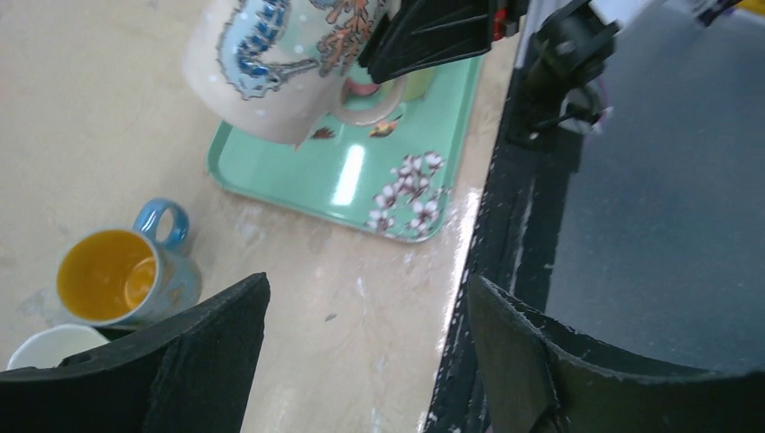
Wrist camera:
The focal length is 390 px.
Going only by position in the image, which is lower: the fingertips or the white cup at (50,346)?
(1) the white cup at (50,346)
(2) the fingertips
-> 1
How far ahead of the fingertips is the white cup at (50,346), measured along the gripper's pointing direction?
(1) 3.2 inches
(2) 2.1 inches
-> 2
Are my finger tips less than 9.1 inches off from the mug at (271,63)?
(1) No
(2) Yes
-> 2
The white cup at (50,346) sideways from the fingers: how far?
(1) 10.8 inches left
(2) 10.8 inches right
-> 1
